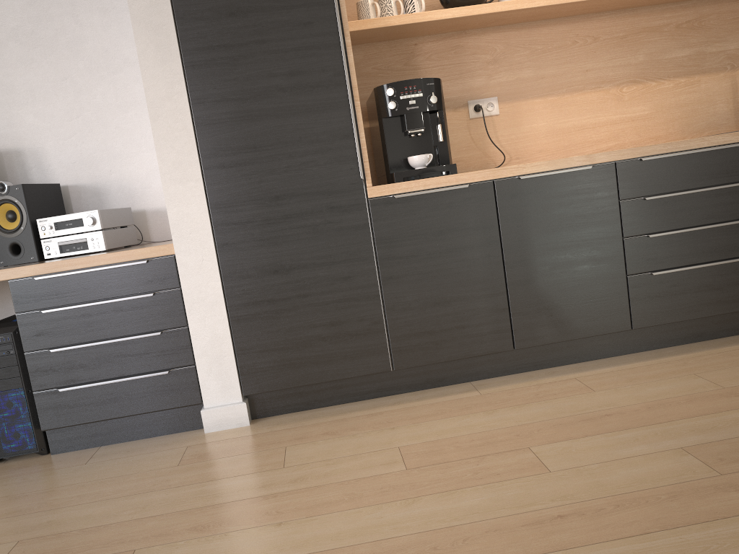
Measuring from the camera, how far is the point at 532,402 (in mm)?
2298

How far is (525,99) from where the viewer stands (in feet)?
10.1

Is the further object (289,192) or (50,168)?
(50,168)

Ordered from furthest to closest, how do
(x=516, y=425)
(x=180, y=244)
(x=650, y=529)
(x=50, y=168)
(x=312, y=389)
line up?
(x=50, y=168) > (x=312, y=389) > (x=180, y=244) > (x=516, y=425) > (x=650, y=529)

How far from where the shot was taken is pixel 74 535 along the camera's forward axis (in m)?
1.80

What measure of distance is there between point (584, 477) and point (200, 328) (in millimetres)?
1483

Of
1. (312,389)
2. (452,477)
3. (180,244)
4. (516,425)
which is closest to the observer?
(452,477)

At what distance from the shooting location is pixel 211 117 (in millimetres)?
2383

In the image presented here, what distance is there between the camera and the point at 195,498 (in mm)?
1927

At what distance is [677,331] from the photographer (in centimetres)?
270

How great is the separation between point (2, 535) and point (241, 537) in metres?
0.78

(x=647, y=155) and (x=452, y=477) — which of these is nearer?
(x=452, y=477)

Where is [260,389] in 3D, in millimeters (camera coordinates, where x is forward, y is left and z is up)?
(2516, 427, -444)

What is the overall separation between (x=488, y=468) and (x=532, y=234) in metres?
1.06

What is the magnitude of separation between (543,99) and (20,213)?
240 cm

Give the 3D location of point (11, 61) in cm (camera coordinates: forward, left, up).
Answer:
(285, 160, 96)

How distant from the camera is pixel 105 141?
293 centimetres

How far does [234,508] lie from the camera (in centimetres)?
182

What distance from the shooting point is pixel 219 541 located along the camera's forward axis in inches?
64.9

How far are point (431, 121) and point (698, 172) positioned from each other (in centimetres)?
110

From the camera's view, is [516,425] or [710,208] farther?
[710,208]

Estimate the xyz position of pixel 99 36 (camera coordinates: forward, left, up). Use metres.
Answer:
(2.87, 1.21, 1.08)

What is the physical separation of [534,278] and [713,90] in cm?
151
